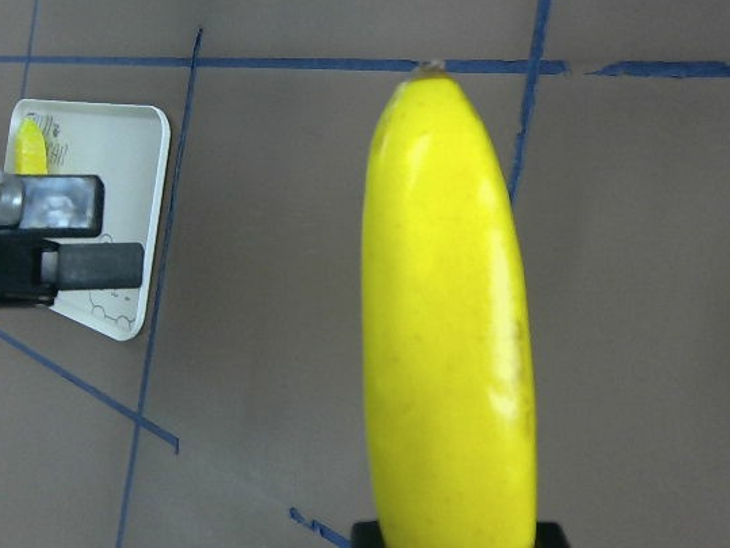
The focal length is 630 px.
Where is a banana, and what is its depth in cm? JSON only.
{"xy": [450, 418], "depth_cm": 11.6}
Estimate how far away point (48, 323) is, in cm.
82.9
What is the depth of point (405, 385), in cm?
12.0
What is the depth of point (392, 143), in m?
0.134
